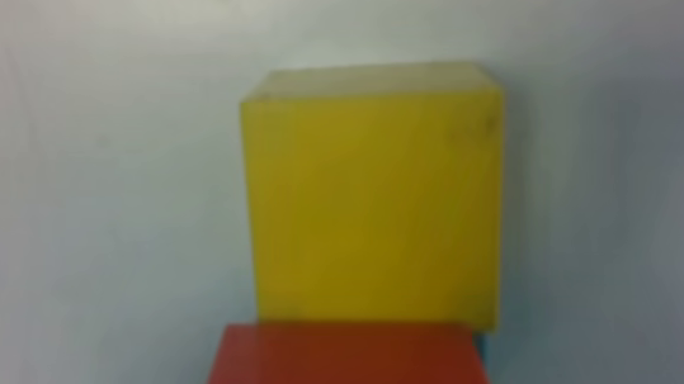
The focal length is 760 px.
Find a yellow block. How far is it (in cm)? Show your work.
Pixel: (373, 162)
Opposite edges: (249, 197), (500, 197)
Span in pixels = 500 - 249 = 251 px
True span: about 4.0 cm
Depth = focal length * true span / span in pixels = 760 * 4.0 / 251 = 12.1 cm
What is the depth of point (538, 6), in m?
0.15
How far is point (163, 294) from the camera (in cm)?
17.1
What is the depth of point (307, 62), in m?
0.15
